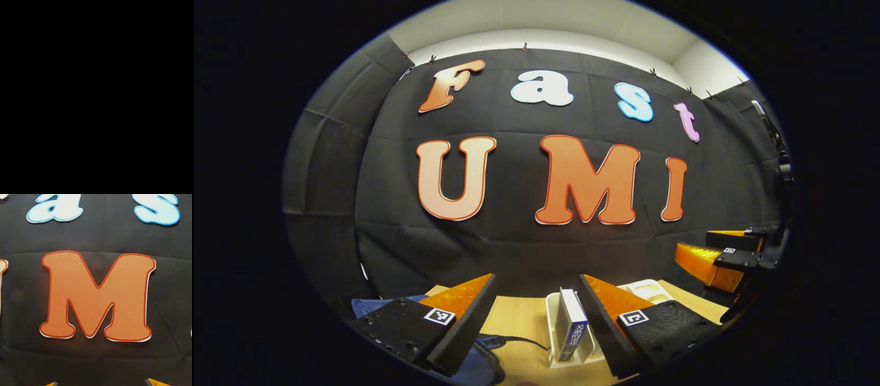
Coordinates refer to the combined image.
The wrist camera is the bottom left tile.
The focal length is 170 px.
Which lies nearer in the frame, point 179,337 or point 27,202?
point 179,337

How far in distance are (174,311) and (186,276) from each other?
14.0 cm

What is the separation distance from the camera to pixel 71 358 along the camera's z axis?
0.506 meters

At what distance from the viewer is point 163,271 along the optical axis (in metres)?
0.495

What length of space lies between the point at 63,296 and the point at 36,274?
129mm

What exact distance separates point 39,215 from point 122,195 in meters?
0.344

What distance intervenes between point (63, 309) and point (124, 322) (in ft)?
0.637

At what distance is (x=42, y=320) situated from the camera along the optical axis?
1.688 ft

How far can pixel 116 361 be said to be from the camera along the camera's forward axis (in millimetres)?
491

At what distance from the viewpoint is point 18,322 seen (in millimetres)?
524

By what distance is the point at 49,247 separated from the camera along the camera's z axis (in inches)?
21.41

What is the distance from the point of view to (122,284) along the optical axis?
492 millimetres

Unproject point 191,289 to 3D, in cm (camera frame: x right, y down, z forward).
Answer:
(31.4, -0.9, 48.3)

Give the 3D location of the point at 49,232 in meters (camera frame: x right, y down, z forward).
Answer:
(-0.166, -0.240, 0.558)

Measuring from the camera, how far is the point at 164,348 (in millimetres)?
477

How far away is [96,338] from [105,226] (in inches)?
16.93

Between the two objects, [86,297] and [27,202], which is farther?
[27,202]

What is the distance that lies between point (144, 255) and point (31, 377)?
65.7cm

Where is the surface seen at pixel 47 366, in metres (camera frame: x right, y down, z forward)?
(-0.175, 0.304, 0.518)

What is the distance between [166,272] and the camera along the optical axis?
49.4 centimetres

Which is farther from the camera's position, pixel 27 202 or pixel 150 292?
pixel 27 202
